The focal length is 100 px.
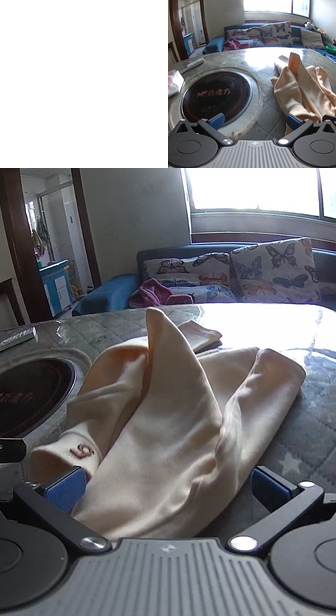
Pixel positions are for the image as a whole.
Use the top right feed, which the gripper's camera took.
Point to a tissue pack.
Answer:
[168, 84]

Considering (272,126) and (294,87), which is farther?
(294,87)

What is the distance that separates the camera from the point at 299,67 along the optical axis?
25.1 centimetres

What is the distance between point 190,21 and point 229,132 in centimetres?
441.5

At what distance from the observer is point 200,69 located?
394 millimetres

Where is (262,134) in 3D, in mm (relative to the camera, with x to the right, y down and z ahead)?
(21, 101, 172)

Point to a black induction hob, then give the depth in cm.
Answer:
[216,94], 27.1 cm

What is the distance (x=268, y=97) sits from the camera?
0.811 ft

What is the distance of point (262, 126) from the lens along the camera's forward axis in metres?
0.185

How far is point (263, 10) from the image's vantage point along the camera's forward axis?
202.9 cm

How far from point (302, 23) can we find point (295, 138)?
316.6 cm

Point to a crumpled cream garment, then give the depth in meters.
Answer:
(304, 90), 0.219 meters

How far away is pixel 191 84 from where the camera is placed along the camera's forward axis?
31.5 cm

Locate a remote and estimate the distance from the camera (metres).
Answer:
(194, 63), 0.414 metres

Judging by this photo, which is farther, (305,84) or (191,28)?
(191,28)

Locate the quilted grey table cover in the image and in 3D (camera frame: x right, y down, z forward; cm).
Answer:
(268, 124), at (3.4, 8.5, 18.9)

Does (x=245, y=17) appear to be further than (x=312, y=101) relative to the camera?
Yes

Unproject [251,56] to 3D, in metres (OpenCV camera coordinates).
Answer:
(-0.005, -0.132, 0.449)

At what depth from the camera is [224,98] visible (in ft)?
0.850

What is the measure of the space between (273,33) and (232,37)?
74.5cm

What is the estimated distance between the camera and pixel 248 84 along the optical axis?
297mm

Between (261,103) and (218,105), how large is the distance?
0.114 m
